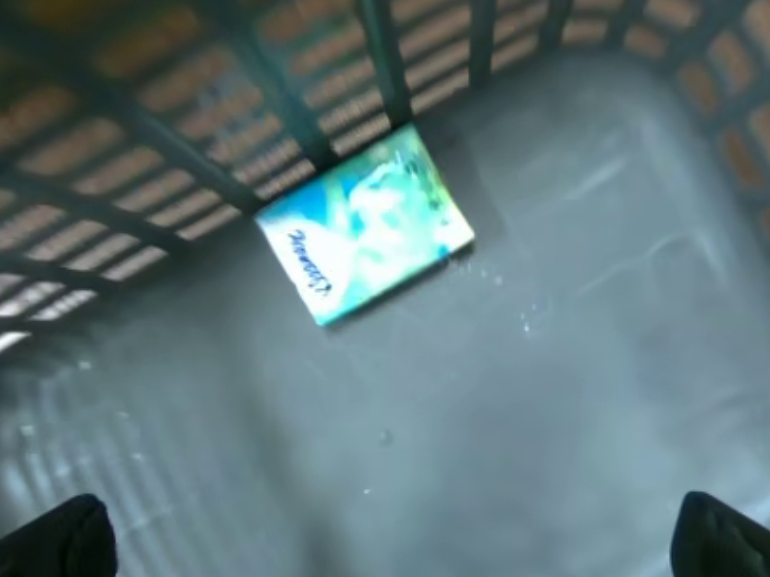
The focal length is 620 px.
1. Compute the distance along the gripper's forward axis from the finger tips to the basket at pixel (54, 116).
0.080 m
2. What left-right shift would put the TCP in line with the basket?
0.080 m to the left
